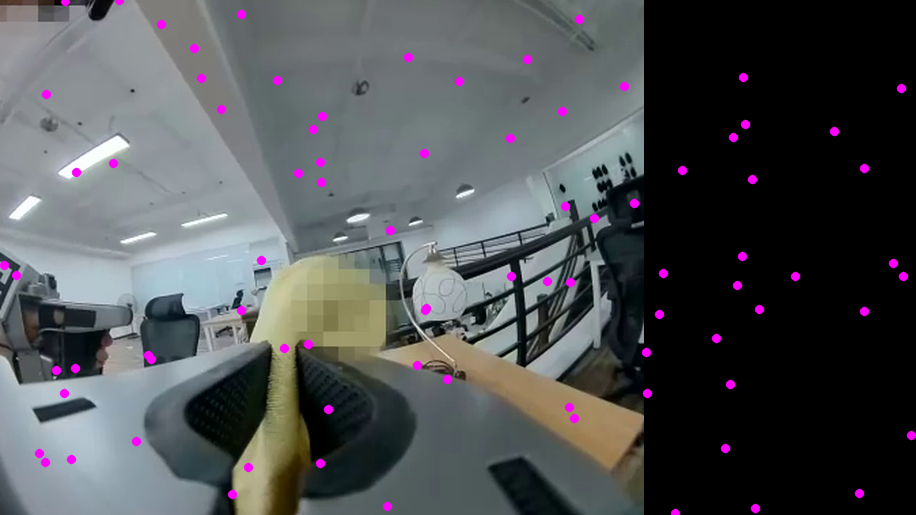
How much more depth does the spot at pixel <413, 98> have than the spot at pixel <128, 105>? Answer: 1.26 m
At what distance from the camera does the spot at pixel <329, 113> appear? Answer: 2.85 m
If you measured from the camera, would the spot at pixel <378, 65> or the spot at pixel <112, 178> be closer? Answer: The spot at pixel <378, 65>
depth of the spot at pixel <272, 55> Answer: 1.63 m
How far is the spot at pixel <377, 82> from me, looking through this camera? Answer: 2.35 m
